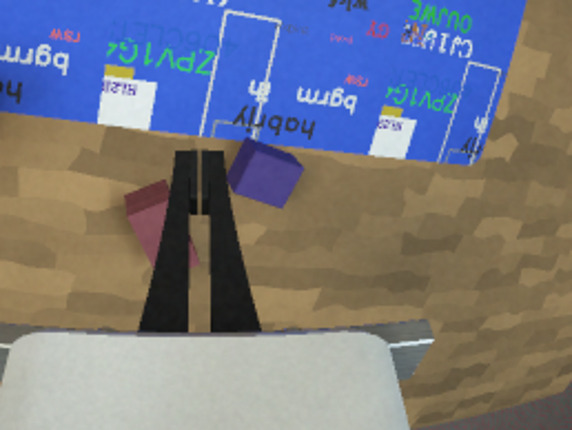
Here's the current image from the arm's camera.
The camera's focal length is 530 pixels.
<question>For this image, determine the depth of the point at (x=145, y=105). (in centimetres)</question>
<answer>32.1 centimetres</answer>
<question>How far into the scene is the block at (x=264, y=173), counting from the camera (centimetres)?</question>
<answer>34.5 centimetres</answer>
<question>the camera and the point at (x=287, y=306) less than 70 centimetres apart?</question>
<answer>yes</answer>
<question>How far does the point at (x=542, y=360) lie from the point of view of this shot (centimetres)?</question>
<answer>67.0 centimetres</answer>
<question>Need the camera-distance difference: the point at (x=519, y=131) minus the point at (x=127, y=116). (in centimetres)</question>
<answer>12.2 centimetres</answer>
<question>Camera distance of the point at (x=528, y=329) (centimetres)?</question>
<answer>61.1 centimetres</answer>
